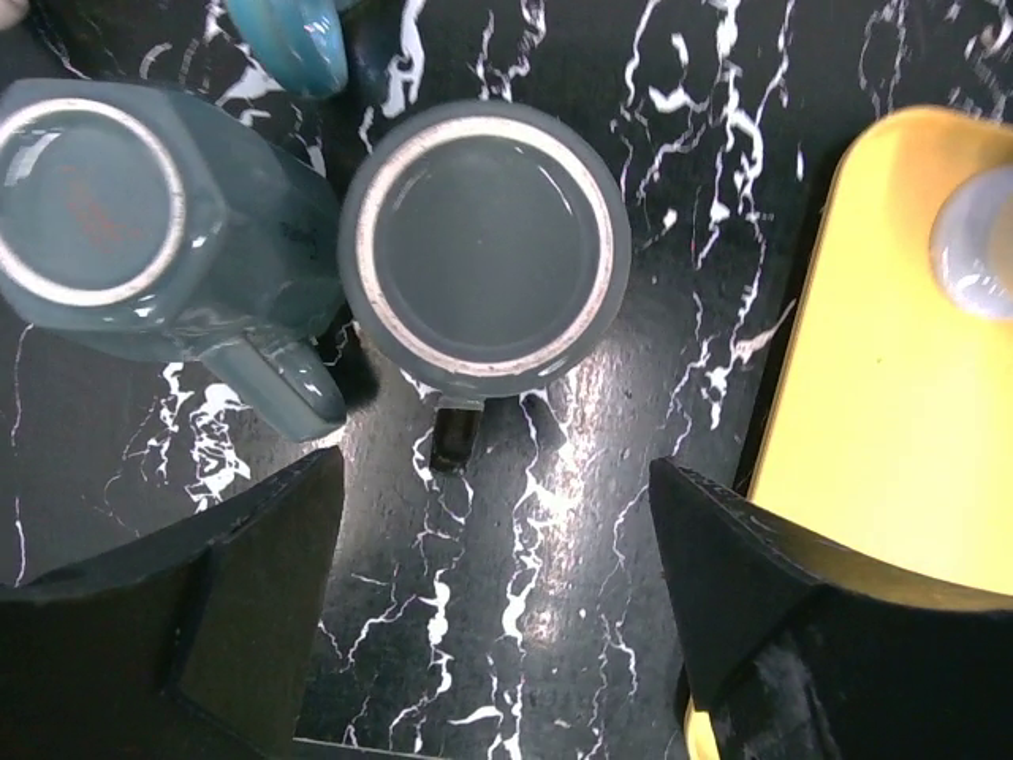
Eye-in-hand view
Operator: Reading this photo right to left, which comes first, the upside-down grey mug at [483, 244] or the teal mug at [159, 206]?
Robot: the upside-down grey mug
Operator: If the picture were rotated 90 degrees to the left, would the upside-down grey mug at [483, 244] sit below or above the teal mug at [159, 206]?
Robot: above
